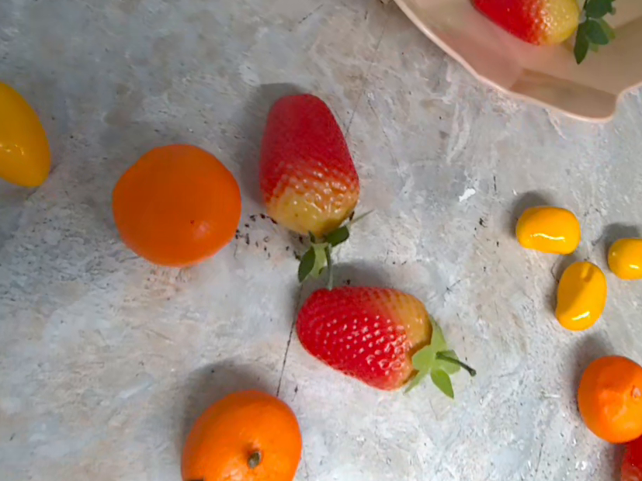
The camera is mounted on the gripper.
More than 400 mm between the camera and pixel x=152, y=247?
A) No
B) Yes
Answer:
A
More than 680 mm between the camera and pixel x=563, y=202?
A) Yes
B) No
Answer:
B
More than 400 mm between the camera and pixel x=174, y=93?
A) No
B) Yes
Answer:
A
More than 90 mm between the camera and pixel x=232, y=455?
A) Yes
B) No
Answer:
A
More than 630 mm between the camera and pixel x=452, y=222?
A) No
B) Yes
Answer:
A
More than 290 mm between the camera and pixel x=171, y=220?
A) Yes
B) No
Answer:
B
